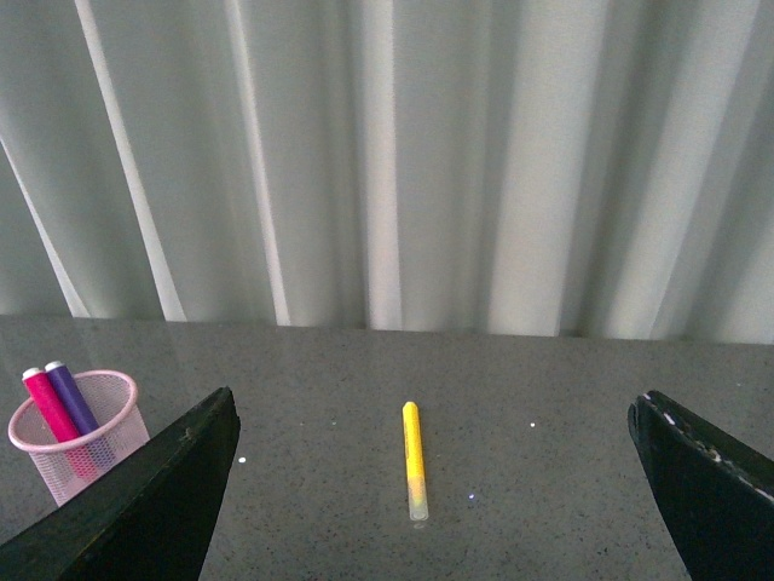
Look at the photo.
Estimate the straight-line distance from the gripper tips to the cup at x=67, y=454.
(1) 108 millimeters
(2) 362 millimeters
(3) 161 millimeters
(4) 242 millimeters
2

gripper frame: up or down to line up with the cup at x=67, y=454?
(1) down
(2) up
1

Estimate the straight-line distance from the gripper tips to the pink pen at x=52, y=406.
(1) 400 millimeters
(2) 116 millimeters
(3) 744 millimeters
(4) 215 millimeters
1

